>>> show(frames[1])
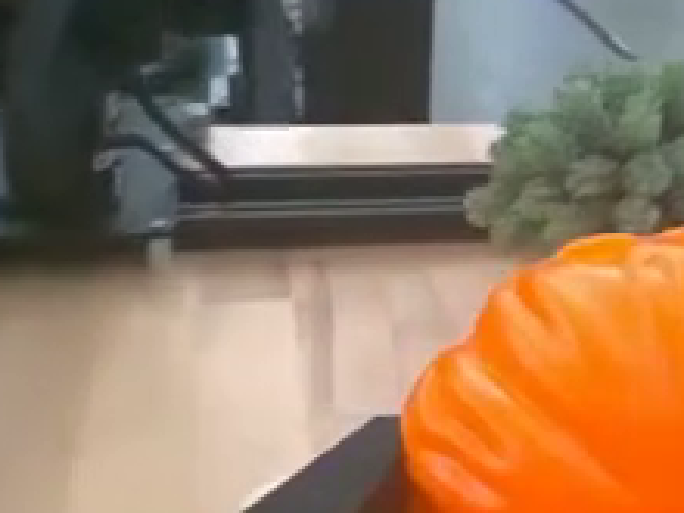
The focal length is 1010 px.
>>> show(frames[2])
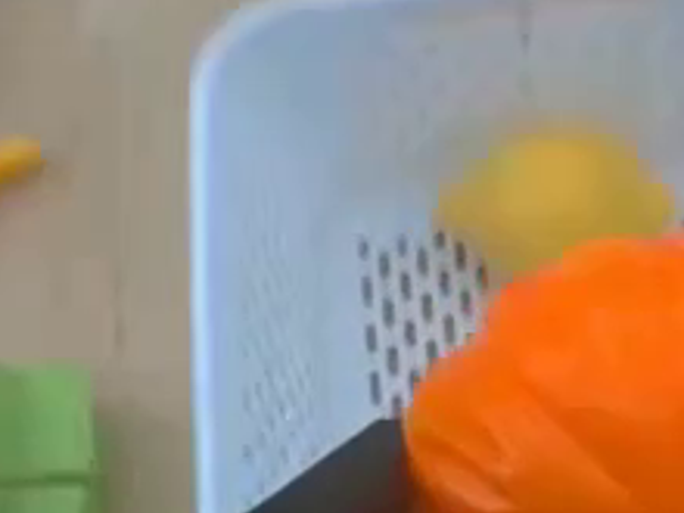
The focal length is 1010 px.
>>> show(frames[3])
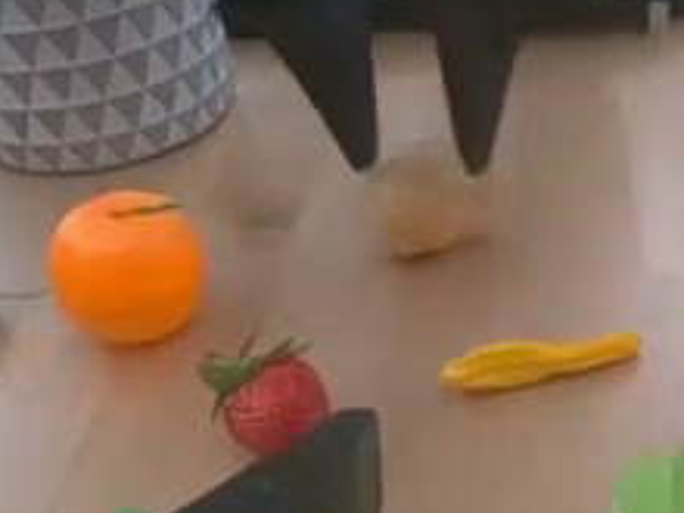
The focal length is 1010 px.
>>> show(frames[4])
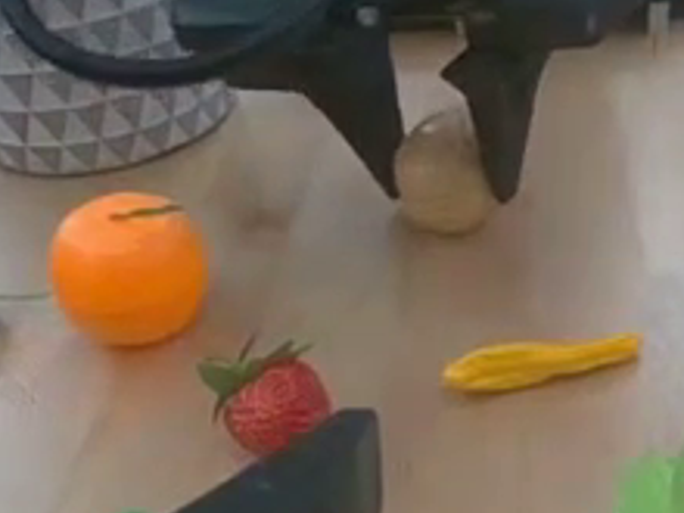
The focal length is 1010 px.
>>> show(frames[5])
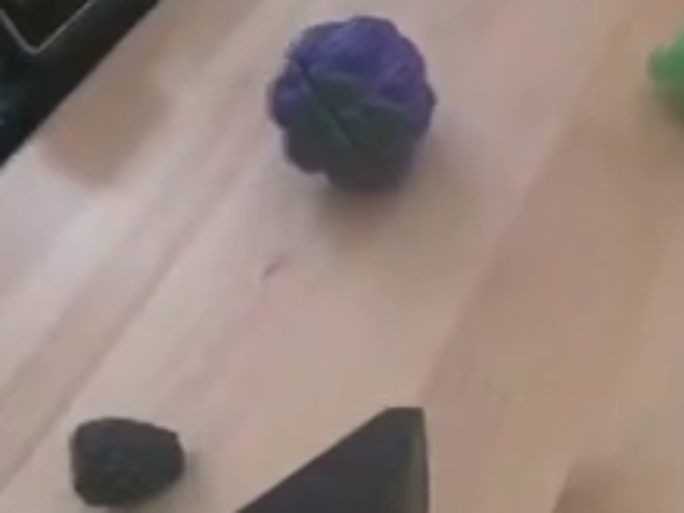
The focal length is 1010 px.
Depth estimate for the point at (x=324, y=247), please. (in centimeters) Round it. 31 cm
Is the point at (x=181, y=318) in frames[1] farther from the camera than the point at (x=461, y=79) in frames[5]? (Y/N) Y
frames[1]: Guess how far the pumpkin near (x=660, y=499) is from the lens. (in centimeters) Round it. 8 cm
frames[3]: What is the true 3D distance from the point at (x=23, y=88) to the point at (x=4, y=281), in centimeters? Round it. 9 cm
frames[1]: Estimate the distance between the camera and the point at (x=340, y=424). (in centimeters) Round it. 45 cm
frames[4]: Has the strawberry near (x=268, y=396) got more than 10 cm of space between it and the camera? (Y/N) Y
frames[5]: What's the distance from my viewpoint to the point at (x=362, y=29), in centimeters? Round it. 30 cm
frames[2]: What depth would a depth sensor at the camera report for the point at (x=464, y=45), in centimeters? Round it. 25 cm
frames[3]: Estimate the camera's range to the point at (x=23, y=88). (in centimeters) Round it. 47 cm
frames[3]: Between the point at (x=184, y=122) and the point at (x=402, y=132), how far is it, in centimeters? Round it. 10 cm
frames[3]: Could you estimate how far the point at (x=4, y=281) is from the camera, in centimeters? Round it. 43 cm
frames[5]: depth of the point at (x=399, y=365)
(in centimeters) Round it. 28 cm
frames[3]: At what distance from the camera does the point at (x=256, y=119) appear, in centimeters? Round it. 52 cm
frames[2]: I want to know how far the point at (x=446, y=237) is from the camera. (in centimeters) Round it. 30 cm
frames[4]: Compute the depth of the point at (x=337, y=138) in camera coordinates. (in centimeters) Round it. 50 cm
